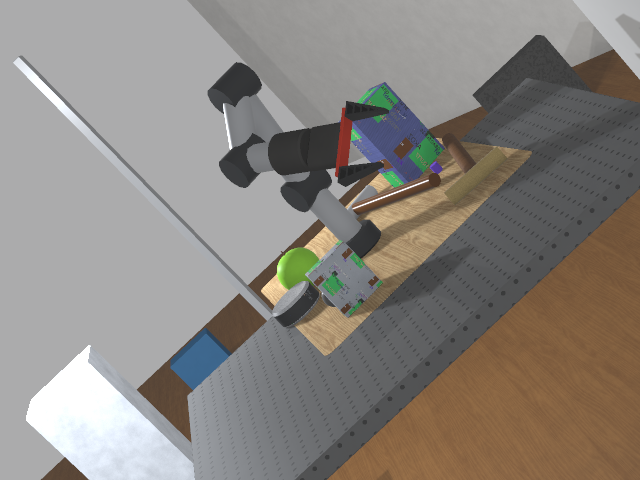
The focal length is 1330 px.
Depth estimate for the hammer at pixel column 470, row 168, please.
2.09 metres
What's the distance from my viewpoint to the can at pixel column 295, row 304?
2.23 metres
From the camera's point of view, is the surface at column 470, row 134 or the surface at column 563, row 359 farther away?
the surface at column 563, row 359
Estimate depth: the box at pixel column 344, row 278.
2.04 metres
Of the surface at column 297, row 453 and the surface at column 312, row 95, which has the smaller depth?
the surface at column 297, row 453
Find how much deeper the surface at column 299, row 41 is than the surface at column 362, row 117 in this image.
4.70 metres
